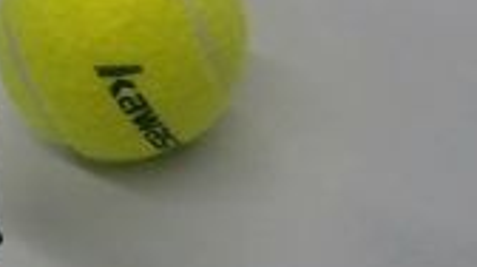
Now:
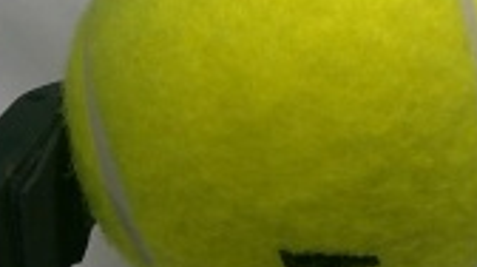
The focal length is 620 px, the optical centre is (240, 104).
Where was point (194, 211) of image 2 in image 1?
moved
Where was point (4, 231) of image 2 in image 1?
on the gripper
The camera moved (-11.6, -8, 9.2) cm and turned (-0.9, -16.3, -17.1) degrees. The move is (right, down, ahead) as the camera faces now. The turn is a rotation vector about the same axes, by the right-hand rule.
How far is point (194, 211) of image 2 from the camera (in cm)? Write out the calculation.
Match in image 1: it moved, so can't triangulate
Depth ≈ 5.4 cm
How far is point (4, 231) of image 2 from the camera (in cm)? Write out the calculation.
Match in image 1: it moves with the camera, so can't triangulate
Depth ≈ 6.3 cm
